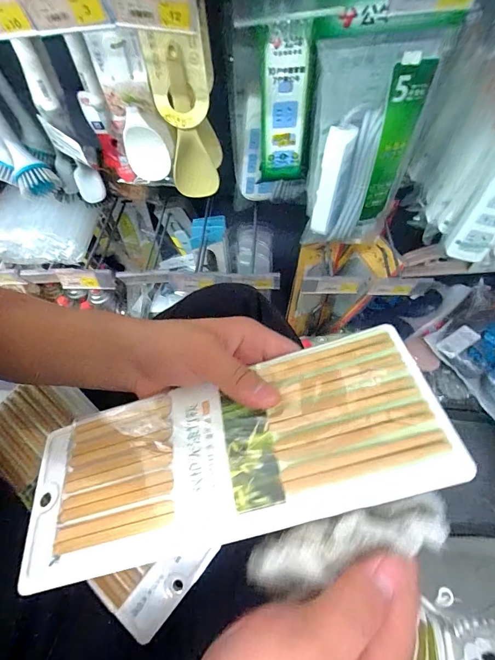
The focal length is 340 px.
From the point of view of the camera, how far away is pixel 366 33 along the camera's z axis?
0.394 metres

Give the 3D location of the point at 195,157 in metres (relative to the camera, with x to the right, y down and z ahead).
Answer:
(-0.078, -0.259, 0.511)

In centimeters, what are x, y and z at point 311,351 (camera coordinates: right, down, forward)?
(4.6, 1.5, 24.4)

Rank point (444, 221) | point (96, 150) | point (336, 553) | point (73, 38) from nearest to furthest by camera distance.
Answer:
point (336, 553) < point (73, 38) < point (444, 221) < point (96, 150)

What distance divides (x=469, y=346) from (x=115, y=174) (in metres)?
0.848

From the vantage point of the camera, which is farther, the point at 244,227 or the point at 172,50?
the point at 244,227

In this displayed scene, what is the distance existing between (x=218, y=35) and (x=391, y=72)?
9.12 inches

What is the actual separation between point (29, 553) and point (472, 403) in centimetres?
93.5

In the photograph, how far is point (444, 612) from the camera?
36.9cm

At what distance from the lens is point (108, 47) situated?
41.8cm

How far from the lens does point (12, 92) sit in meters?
0.558

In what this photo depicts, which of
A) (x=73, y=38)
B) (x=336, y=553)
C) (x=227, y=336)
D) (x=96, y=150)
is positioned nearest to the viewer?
(x=336, y=553)

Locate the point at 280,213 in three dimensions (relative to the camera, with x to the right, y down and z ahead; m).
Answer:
(0.066, -0.237, 0.695)

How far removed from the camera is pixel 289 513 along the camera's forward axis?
191 mm

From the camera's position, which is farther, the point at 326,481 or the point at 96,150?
the point at 96,150

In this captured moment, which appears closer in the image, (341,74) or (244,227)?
(341,74)

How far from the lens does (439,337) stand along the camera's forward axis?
822mm

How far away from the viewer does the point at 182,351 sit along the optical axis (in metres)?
0.230

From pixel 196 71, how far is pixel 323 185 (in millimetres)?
236

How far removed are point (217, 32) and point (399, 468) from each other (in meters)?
0.547

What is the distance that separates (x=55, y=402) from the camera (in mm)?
377

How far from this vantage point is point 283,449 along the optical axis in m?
0.207

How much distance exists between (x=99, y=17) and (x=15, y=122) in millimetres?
380
